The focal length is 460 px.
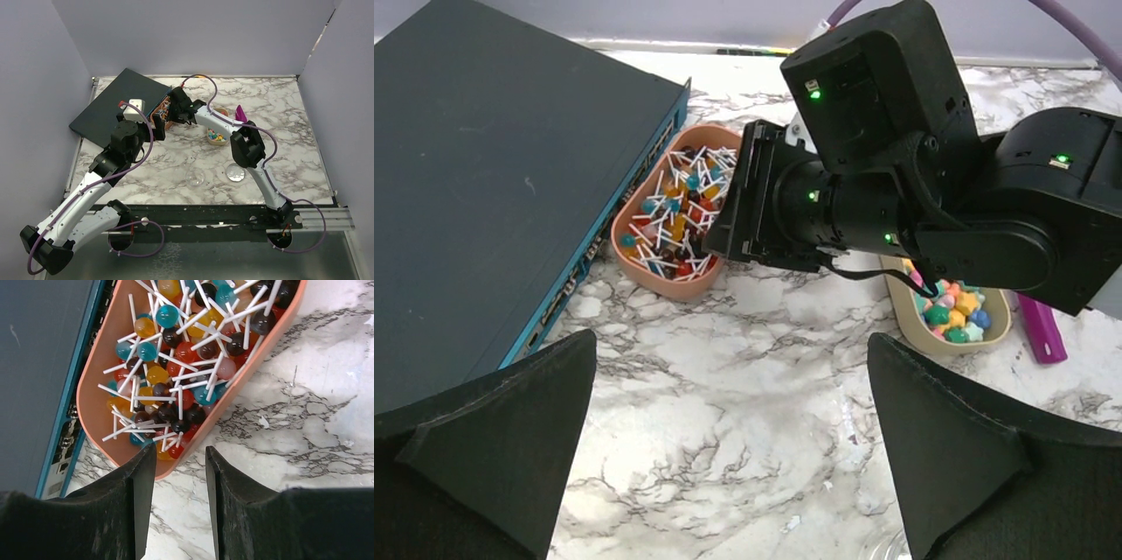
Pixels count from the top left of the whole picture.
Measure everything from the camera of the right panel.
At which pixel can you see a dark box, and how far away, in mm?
[479,174], 409 mm

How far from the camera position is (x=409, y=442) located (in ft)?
0.224

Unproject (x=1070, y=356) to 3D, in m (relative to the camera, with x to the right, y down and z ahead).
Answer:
(0.342, 0.076, 0.488)

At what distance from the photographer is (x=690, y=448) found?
38.1 cm

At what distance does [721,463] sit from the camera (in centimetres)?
38.0

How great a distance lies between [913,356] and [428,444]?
10.3cm

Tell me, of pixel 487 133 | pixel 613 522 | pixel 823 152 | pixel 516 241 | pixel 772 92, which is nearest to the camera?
pixel 823 152

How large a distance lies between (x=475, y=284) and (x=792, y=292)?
0.923 ft

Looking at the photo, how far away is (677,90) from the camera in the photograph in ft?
1.625

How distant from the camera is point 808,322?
1.480ft

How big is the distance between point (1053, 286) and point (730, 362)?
0.906 ft

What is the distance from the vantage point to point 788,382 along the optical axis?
1.380 feet

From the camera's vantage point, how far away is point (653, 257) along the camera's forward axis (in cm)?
42.7

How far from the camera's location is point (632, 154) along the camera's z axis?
0.448 metres

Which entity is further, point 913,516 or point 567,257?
point 567,257

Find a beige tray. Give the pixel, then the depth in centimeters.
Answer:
(912,331), 44.2 centimeters

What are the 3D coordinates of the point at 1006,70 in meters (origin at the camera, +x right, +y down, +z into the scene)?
(0.392, -0.331, 0.696)

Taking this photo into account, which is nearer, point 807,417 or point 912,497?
point 912,497

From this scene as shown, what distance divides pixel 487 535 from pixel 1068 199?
0.684 feet
